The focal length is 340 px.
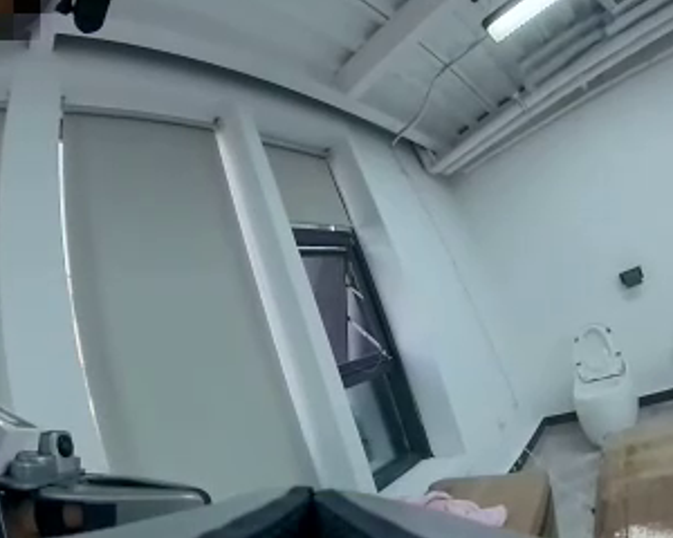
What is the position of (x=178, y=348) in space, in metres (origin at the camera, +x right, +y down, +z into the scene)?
(-0.606, 0.296, 1.182)

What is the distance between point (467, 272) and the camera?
9.007 ft

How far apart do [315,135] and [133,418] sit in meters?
2.03

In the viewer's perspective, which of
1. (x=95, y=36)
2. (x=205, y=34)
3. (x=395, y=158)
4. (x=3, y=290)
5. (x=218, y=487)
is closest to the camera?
(x=3, y=290)

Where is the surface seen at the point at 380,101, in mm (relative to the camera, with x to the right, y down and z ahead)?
(354, -1315, 2588)

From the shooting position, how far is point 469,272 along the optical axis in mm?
2780

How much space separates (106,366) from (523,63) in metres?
3.47

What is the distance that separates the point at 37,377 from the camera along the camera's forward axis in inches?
27.58

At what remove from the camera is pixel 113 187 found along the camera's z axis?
1.28 meters

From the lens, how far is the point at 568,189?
2700mm

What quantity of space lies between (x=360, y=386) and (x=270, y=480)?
92.2cm

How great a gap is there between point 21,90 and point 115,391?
1279 millimetres

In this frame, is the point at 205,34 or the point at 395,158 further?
the point at 395,158

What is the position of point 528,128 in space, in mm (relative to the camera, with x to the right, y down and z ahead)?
(1741, -1302, 2859)

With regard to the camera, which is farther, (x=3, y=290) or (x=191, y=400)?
(x=191, y=400)

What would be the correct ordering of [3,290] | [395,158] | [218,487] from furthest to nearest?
[395,158], [218,487], [3,290]

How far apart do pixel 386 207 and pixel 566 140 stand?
1905 millimetres

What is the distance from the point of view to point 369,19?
6.307 feet

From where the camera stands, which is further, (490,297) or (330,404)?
(490,297)

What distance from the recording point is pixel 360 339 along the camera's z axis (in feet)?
7.03

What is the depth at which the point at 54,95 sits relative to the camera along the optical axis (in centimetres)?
108.2

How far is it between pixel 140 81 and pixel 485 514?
2.22 meters

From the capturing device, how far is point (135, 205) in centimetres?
131.9
